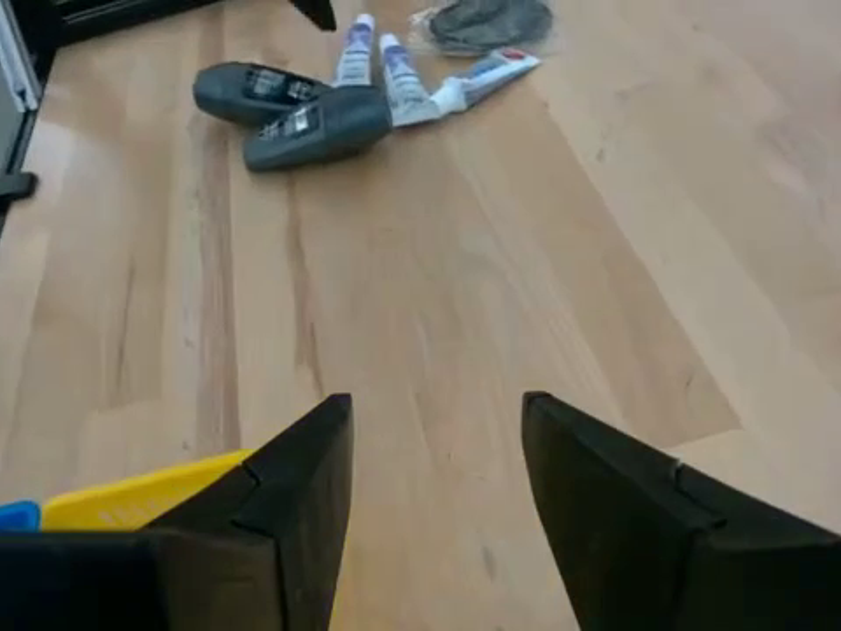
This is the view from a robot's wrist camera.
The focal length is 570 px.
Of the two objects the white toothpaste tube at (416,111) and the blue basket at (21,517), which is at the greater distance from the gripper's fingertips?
white toothpaste tube
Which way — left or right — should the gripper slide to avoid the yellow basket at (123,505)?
right
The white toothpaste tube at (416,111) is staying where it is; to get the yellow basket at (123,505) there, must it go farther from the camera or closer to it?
farther
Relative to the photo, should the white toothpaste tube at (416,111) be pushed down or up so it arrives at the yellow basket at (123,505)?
down
